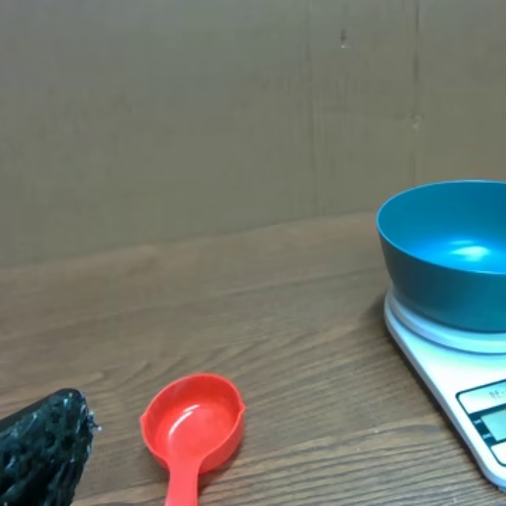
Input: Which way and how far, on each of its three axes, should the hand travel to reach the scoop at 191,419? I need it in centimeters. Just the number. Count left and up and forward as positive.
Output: 8.3, -16.6, 15.9
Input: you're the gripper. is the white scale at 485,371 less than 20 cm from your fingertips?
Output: No
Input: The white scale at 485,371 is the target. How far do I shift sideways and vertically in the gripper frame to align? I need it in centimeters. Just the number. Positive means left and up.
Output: -12.0, -14.1
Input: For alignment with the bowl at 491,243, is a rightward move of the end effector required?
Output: Yes
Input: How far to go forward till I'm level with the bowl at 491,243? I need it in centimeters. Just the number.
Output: 31.5
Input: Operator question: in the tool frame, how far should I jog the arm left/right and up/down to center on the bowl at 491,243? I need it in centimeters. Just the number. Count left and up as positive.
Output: -16.5, -10.6
